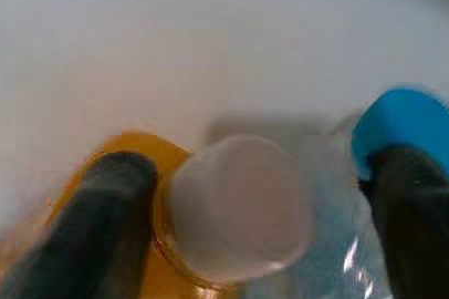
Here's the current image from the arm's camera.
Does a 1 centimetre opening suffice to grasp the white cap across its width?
no

